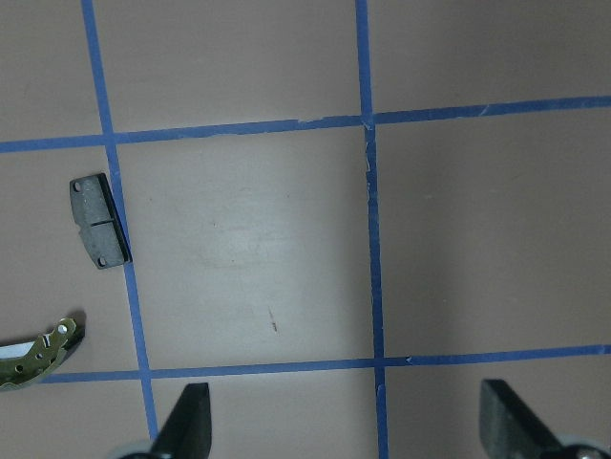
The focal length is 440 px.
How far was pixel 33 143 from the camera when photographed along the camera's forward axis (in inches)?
16.35

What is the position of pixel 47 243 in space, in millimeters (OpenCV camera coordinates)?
(-256, 12, 434)

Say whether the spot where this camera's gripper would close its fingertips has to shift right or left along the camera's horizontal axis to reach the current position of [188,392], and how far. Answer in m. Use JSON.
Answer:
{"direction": "left", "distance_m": 0.049}

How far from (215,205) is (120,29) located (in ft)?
0.576

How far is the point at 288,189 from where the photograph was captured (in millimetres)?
417

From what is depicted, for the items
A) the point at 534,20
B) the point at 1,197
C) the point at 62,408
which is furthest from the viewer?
the point at 62,408

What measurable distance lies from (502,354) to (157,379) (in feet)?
1.159

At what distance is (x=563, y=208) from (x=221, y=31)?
0.352 meters

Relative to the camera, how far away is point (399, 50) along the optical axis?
1.276 ft

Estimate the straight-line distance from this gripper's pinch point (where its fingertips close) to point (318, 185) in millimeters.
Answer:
274

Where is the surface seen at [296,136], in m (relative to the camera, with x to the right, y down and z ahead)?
(-0.011, -0.087, 0.407)

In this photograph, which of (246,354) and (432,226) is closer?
(432,226)

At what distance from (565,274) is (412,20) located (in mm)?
277

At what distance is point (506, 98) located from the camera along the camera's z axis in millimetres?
394

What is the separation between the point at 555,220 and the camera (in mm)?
414

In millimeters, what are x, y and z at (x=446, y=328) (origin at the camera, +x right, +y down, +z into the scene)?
(137, 96, 439)

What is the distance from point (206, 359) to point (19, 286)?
0.660 feet

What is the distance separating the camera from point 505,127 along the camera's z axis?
1.310 ft

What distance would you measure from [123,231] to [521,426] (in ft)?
1.292

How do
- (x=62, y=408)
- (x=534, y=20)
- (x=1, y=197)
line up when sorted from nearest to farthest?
(x=534, y=20), (x=1, y=197), (x=62, y=408)

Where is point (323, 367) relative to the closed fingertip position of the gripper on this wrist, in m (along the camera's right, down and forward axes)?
(0.003, 0.081, 0.291)

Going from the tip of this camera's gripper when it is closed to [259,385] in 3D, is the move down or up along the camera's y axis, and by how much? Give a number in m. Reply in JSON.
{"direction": "down", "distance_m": 0.102}

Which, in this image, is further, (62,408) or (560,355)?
(62,408)

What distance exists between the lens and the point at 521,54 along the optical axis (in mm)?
386

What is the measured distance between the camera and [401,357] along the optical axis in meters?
0.447

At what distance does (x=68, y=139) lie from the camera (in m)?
0.413
